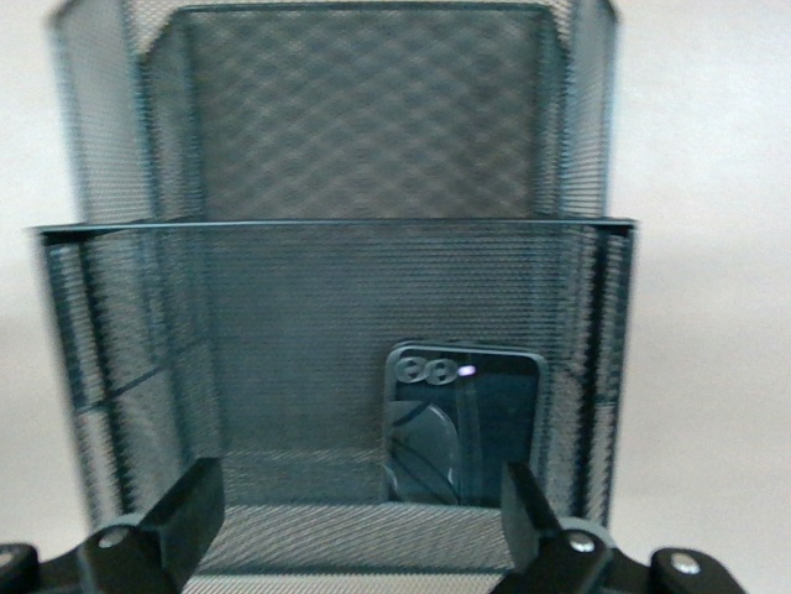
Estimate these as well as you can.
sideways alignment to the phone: 4.2 centimeters to the right
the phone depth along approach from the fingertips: 6.6 centimeters
